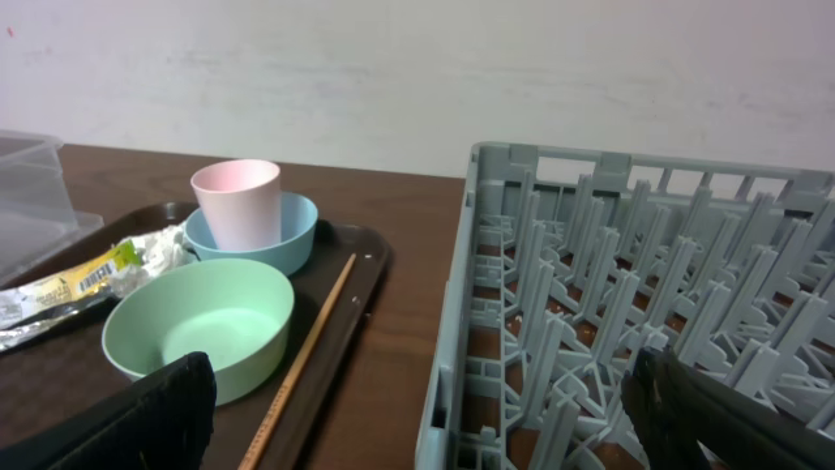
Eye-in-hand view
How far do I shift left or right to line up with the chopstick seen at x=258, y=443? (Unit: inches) 3.6 inches to the left
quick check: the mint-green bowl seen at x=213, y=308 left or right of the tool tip left
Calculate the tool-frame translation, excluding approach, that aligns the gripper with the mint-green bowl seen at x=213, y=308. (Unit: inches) 6.4 inches to the left, 4.9 inches down
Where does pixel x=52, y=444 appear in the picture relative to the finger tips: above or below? below
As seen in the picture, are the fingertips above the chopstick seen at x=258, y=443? yes
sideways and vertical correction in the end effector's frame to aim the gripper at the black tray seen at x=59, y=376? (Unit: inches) 9.7 inches to the left, 5.5 inches down
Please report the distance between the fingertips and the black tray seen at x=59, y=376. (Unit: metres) approx. 0.321 metres
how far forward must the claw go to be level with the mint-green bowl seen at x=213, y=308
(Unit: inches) approx. 8.2 inches
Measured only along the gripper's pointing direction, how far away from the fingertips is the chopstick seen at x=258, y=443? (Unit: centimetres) approx. 10.2 centimetres
